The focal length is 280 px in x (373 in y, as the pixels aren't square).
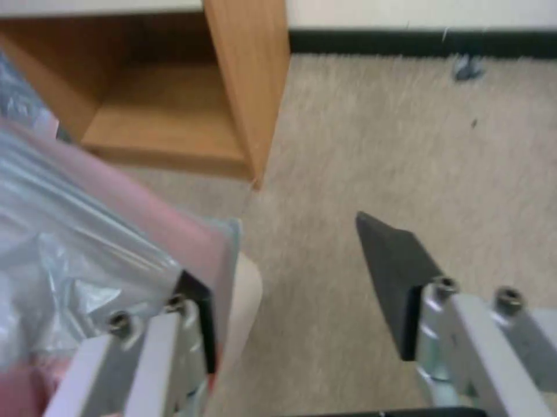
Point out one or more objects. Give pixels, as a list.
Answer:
- garbage bag [69, 231]

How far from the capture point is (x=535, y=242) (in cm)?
44.2

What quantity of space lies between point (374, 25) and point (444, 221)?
390 mm

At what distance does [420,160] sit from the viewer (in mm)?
536

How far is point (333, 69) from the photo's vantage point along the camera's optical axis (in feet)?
2.179

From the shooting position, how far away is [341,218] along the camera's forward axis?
0.514 meters

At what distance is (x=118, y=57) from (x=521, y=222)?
0.858m

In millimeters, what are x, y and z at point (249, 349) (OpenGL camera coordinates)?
(-46, -164, -440)

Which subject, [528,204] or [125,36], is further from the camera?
[125,36]

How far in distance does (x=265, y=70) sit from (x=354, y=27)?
27.6 centimetres

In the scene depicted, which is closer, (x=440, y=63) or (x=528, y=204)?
(x=528, y=204)

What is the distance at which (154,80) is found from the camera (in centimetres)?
63.6

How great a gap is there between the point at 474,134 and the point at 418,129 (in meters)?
0.100

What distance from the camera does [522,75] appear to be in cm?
57.7

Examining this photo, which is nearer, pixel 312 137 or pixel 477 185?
pixel 477 185

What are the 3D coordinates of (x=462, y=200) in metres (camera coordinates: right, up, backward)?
(0.321, 0.013, -0.489)

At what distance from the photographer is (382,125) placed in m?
0.581

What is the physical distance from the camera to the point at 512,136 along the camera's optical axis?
524 millimetres
